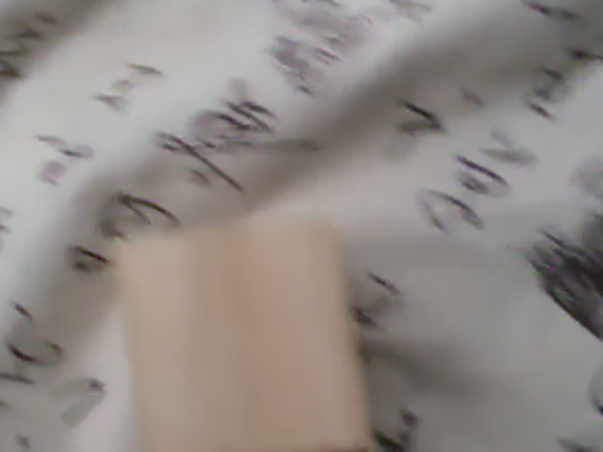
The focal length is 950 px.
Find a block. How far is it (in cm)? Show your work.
Pixel: (244, 332)
Opposite edges: (132, 361), (356, 330)
Size in the image = √((356 − 132)² + (361 − 330)²) = 226 px
Actual size ≈ 5.8 cm
Distance from the camera = focal length × actual size / size in the image = 950 × 5.8 / 226 = 24.4 cm
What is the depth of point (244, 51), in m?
0.30
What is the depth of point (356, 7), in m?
0.30
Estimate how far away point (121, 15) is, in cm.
30.2
